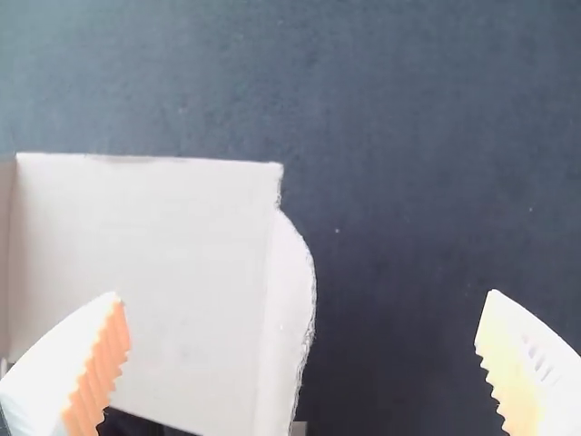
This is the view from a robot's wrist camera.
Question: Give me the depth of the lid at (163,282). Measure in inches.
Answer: It's roughly 8.4 in from the lens.

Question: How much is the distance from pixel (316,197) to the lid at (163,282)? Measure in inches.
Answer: My estimate is 5.5 in.

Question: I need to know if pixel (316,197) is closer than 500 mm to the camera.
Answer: Yes

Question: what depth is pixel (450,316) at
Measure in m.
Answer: I'd estimate 0.288 m.

